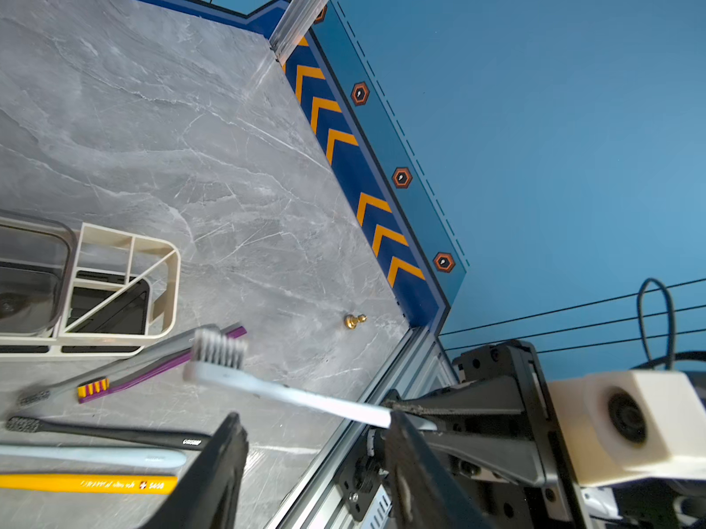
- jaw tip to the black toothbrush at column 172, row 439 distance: 29 cm
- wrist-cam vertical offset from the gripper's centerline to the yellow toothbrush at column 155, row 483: 22 cm down
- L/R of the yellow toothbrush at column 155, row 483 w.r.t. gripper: left
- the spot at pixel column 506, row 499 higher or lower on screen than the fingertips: lower
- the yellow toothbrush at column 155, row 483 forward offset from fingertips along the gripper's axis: 10 cm
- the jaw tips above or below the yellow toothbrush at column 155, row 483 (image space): above
